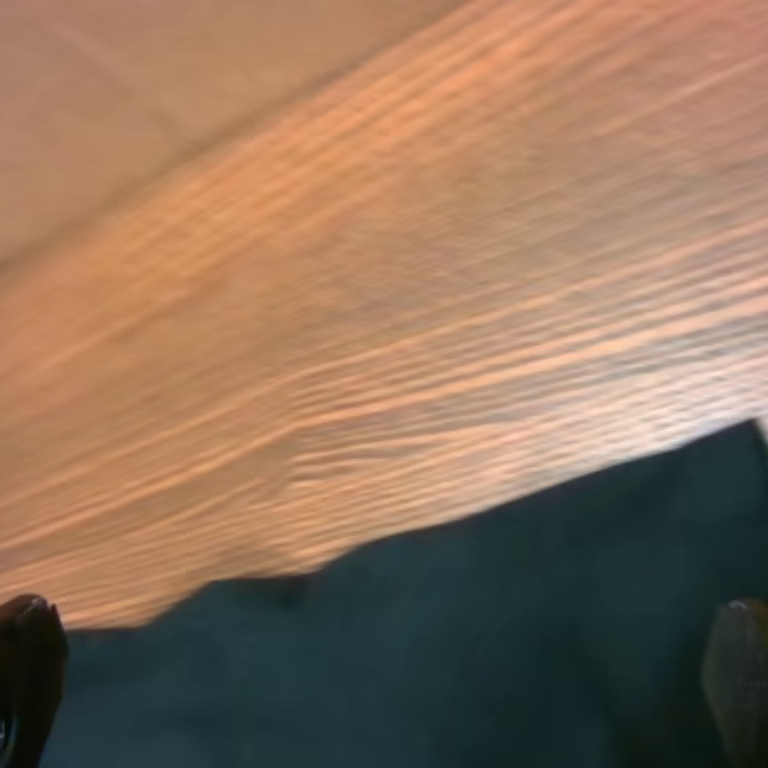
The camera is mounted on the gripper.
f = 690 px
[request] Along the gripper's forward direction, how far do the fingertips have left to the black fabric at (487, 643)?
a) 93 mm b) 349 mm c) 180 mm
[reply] a
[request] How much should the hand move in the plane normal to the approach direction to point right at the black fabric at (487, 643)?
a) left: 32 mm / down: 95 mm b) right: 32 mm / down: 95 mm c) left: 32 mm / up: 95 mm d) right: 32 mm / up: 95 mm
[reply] b
